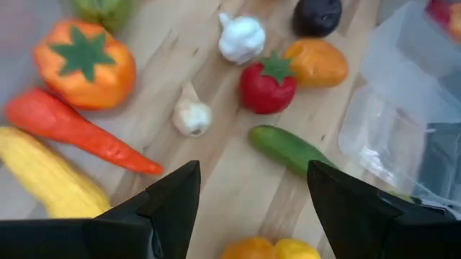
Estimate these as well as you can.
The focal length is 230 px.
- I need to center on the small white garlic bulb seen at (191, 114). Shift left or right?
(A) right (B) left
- B
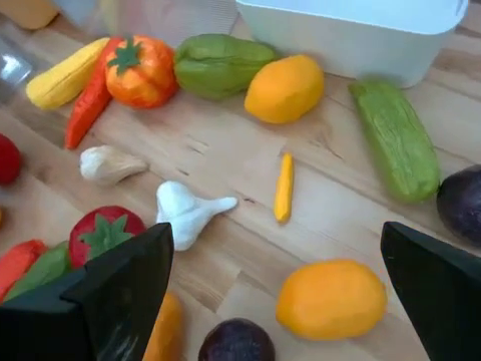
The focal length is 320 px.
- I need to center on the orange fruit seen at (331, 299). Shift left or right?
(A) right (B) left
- A
